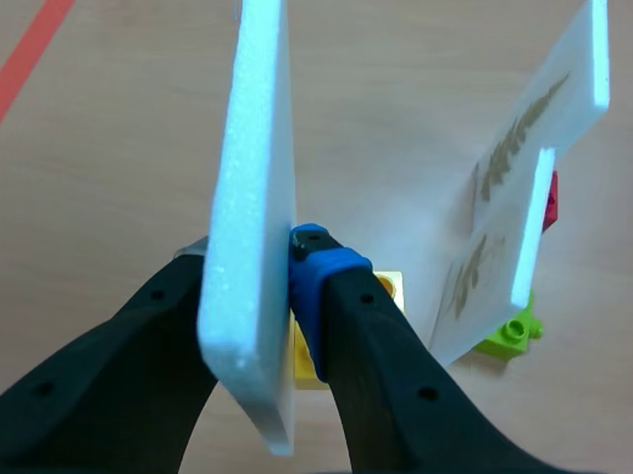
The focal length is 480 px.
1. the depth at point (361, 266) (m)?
Estimated at 0.099 m.
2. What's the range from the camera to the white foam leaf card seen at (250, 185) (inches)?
Around 2.8 in.
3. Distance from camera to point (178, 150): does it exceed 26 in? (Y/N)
N
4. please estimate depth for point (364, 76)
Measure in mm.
Maybe 315 mm.
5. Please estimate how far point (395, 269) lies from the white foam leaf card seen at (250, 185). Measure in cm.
~19.6 cm
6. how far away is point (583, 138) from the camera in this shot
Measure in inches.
The depth is 11.8 in.
